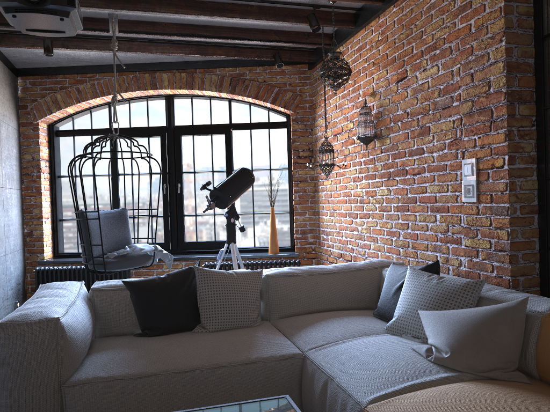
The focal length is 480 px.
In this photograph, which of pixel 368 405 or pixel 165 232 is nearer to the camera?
pixel 368 405

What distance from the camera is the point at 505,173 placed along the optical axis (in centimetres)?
255

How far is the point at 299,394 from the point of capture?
234 cm

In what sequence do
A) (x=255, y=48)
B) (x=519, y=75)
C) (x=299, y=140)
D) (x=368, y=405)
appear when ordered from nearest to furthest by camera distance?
(x=368, y=405), (x=519, y=75), (x=255, y=48), (x=299, y=140)

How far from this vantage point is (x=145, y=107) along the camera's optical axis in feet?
138

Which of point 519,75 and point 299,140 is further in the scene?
point 299,140

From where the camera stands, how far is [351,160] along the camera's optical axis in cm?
442

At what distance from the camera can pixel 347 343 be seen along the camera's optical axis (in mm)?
2359

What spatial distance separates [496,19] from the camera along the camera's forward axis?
8.49 ft

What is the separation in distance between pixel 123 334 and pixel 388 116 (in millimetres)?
2490

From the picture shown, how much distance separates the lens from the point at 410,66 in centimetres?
341

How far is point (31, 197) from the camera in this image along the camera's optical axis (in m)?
5.49

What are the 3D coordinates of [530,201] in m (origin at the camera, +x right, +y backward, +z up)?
(1.38, -2.57, 0.04)

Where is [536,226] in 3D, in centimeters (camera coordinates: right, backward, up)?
(142, -259, -9)

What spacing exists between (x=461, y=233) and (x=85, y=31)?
3.40 metres

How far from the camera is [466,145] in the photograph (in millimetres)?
2851

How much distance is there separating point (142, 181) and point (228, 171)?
38236 millimetres

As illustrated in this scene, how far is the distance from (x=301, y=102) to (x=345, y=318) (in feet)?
10.4

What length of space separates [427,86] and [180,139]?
10.7 ft

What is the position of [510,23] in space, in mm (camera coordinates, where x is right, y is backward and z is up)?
(1251, -2531, 985)

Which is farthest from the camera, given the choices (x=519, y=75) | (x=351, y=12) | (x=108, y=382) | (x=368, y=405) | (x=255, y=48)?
(x=255, y=48)

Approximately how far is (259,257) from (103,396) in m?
3.32

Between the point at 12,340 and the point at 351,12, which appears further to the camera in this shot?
the point at 351,12
